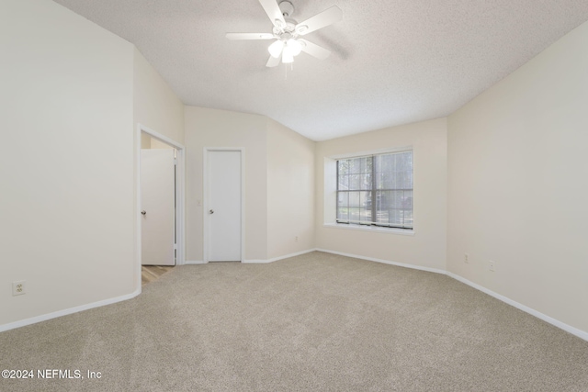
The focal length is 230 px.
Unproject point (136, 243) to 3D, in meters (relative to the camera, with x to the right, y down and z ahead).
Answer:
(-1.86, 0.56, 2.76)

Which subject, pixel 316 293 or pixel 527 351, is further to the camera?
pixel 316 293

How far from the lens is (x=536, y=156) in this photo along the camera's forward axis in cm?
232

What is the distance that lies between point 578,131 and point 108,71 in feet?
14.8

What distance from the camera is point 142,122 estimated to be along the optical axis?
115 inches

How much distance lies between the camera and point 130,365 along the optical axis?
157cm

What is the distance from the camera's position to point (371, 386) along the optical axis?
1397mm

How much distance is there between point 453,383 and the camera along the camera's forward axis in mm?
1431

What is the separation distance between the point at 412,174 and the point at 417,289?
2059mm

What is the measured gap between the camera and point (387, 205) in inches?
180

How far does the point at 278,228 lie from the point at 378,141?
8.27 ft

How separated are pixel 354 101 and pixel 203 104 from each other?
2.52 meters

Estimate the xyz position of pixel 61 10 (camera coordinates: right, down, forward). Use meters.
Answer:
(-2.22, -1.77, 2.22)

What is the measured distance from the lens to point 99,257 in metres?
2.46

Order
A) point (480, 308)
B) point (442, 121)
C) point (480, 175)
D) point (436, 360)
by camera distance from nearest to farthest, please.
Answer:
point (436, 360) → point (480, 308) → point (480, 175) → point (442, 121)

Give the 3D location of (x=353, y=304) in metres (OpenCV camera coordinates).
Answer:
(0.65, 1.18, 2.55)

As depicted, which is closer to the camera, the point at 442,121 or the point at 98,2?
the point at 98,2

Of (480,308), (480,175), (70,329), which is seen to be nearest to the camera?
(70,329)

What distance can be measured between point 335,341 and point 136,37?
141 inches

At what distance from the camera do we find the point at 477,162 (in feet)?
10.1

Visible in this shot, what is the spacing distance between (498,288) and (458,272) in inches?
26.6

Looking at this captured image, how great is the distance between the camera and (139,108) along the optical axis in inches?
111
